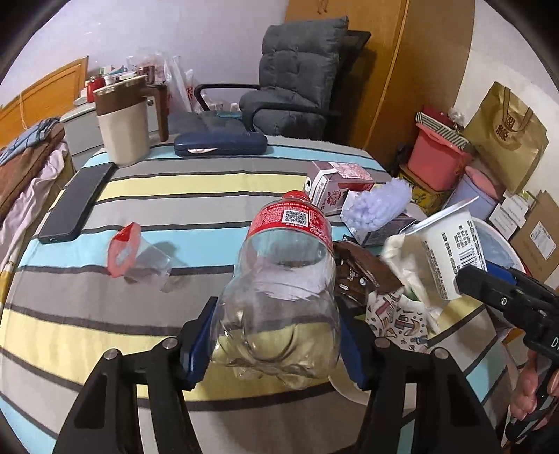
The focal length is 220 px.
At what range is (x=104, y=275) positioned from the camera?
13.8 cm

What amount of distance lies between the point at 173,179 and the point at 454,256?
0.299 m

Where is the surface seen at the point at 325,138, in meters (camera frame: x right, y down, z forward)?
(0.144, -0.317, 0.578)

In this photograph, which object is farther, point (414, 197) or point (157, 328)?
point (414, 197)

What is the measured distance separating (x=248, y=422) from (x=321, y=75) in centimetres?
62.0

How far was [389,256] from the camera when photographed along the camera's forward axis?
16.1cm

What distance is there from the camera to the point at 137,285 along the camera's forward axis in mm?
142

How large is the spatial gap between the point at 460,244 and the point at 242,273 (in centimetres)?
13.6

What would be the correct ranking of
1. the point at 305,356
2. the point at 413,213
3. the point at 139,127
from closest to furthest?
the point at 305,356
the point at 139,127
the point at 413,213

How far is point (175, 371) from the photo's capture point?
0.207ft

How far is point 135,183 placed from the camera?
22.8 cm

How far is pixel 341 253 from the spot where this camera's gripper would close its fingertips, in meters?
0.067

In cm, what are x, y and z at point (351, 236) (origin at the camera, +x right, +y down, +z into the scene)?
(8.1, -0.9, 22.2)

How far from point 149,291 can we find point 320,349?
13.2 cm

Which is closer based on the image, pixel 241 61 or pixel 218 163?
pixel 218 163

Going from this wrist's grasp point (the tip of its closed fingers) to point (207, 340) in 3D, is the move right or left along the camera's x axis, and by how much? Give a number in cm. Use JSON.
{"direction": "left", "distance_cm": 3.1}

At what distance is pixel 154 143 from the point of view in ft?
1.016

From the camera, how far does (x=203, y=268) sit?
0.166 meters

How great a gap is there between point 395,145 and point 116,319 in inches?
35.13

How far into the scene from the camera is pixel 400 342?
0.402 ft

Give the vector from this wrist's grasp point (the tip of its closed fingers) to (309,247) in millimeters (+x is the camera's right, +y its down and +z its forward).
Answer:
(17, -33, -17)

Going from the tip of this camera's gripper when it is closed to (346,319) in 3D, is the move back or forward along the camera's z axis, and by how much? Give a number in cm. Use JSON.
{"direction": "back", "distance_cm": 3.8}

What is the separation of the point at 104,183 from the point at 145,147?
88 mm

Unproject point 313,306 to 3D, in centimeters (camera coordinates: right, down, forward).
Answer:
(1.6, 2.7, 9.0)

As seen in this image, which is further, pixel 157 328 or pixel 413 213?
pixel 413 213

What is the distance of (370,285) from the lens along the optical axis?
0.137m

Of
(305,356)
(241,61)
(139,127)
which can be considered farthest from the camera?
(241,61)
